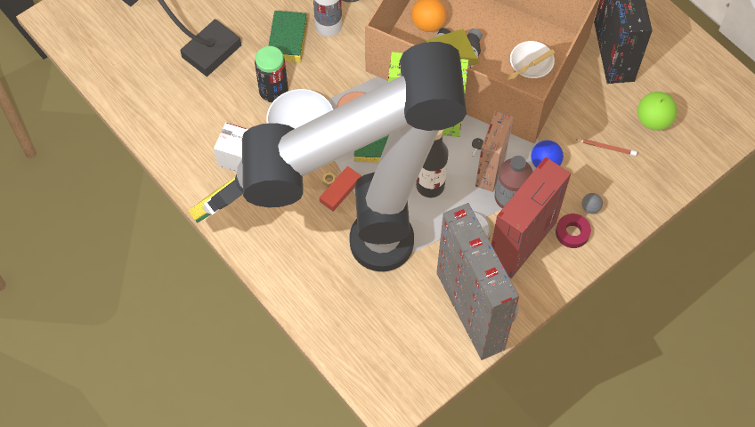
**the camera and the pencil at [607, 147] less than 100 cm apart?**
No

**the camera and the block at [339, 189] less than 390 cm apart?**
Yes

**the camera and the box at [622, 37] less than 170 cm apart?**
No

